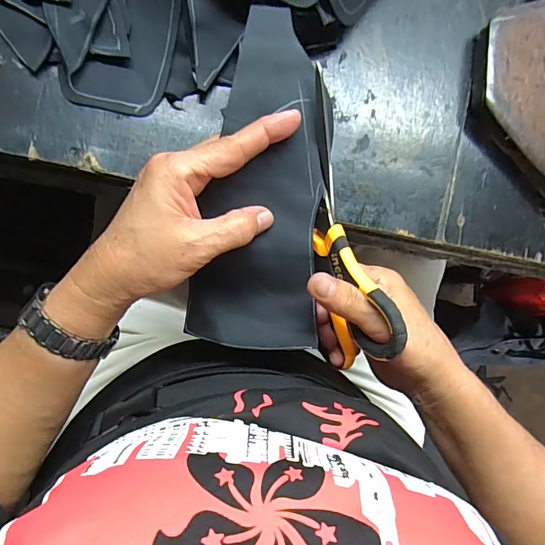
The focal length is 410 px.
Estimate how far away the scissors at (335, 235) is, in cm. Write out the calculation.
Edge pixels: (316, 67), (401, 353)
Real size parallel to the image plane: about 19.6 cm
Size in the image = sqrt((401 - 316)^2 + (353 - 67)^2) = 298 px
Distance = focal length * real size / size in the image = 410 * 19.6 / 298 = 27.0 cm
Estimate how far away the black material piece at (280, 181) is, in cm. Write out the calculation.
Edge pixels: (265, 6), (251, 350)
Real size parallel to the image plane: about 22.4 cm
Size in the image = sqrt((265 - 251)^2 + (350 - 6)^2) = 344 px
Distance = focal length * real size / size in the image = 410 * 22.4 / 344 = 26.7 cm
